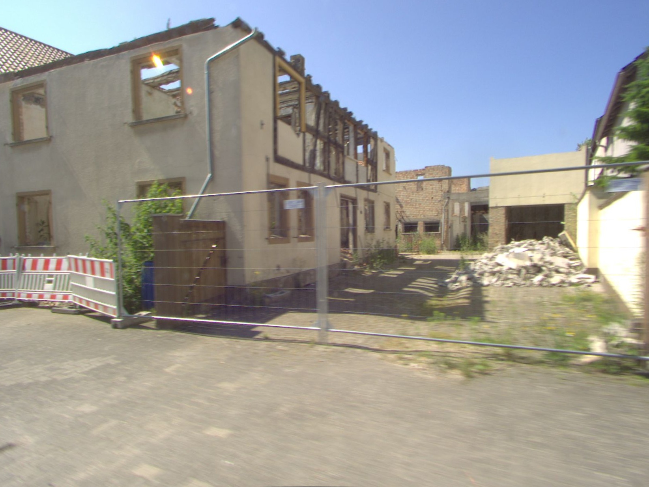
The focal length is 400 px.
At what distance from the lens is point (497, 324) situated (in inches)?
238

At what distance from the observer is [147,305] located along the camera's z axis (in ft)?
24.0

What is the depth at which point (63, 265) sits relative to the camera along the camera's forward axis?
833cm

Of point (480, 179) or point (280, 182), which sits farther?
point (280, 182)

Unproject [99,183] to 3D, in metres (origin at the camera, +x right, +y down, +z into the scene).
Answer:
(-5.13, -1.31, 8.90)

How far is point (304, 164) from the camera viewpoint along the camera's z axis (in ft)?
33.8

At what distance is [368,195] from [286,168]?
7034 millimetres

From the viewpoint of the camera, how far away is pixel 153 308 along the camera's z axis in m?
7.34

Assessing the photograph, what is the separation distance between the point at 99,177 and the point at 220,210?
3.38 meters

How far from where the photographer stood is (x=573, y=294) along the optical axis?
888 centimetres

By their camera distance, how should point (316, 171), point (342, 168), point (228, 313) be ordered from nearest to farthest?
1. point (228, 313)
2. point (316, 171)
3. point (342, 168)

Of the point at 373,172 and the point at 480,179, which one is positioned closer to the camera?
the point at 480,179

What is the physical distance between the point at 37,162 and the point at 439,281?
36.0 feet

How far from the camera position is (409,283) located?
1126 centimetres

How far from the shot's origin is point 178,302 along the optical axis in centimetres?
611

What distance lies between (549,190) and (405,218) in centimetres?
1284

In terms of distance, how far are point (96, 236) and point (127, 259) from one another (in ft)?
6.88

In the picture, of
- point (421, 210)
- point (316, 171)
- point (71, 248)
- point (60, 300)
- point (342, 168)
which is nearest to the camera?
point (60, 300)

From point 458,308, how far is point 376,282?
14.1ft

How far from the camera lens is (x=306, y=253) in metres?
10.3

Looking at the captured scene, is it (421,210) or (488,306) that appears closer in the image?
(488,306)

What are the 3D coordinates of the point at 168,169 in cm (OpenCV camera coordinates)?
(-327, -148, 822)

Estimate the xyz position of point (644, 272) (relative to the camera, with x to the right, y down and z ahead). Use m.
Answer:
(3.47, 0.31, 4.47)
